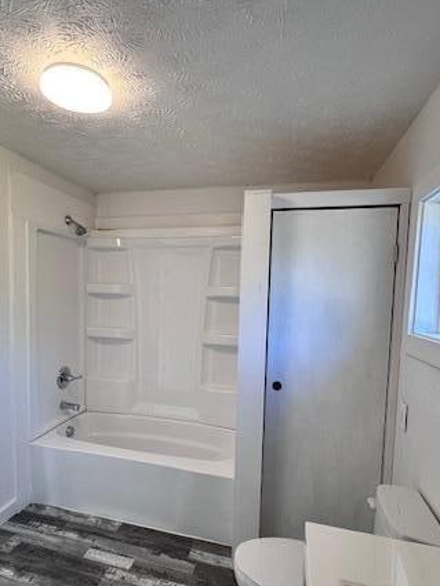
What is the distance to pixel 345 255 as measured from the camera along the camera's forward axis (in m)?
2.03

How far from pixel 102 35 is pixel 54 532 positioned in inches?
103

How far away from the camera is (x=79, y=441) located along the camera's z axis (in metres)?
2.48

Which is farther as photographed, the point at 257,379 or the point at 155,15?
the point at 257,379

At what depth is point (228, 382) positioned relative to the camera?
304 cm

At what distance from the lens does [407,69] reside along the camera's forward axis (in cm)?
151

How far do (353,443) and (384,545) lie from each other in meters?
1.05

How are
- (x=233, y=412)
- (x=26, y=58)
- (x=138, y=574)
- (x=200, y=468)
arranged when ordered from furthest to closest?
(x=233, y=412) > (x=200, y=468) > (x=138, y=574) > (x=26, y=58)

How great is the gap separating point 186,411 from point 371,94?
253cm

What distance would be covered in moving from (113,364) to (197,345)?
0.82 meters

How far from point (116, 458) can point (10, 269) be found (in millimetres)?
1424

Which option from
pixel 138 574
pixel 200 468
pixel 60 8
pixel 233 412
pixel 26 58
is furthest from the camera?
pixel 233 412

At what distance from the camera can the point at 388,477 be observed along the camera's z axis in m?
1.94

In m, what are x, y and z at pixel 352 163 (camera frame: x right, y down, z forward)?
(0.87, -0.86, 2.58)

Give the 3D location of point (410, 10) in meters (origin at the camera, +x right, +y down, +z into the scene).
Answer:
(0.56, -0.84, 1.20)

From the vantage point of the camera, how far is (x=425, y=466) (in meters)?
1.45

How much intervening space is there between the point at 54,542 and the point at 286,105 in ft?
8.94

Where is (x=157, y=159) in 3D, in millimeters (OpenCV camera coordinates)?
(-432, -889, 2463)

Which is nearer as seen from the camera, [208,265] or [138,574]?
[138,574]

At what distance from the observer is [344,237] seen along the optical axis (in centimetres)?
204

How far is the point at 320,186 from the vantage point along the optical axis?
2988mm

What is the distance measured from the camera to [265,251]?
80.5 inches

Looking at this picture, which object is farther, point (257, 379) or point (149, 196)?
point (149, 196)
